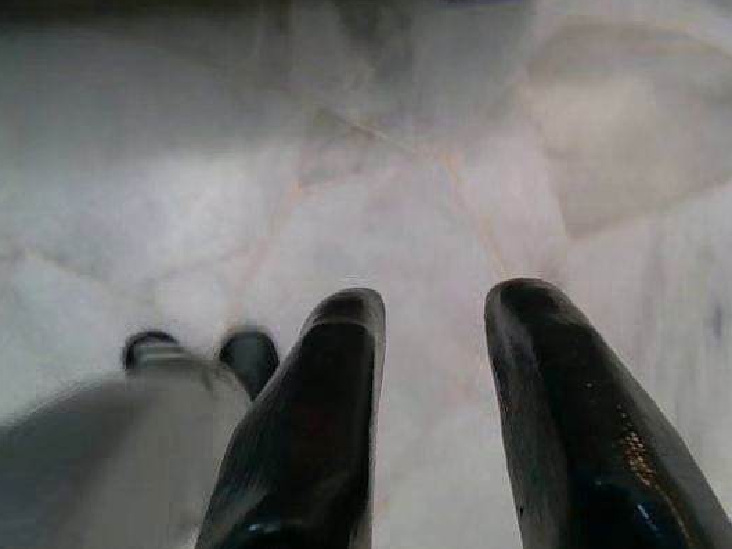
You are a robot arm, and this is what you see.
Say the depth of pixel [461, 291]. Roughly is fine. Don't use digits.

Six hundred forty-eight millimetres.

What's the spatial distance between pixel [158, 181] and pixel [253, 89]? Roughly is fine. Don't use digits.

One hundred fifty-five millimetres.

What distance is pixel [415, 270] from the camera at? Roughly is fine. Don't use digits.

Six hundred forty-seven millimetres.

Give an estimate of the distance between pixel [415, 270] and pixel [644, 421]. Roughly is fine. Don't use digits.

Five hundred eighty-six millimetres.

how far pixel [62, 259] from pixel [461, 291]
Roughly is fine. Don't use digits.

Four hundred fifty-nine millimetres.

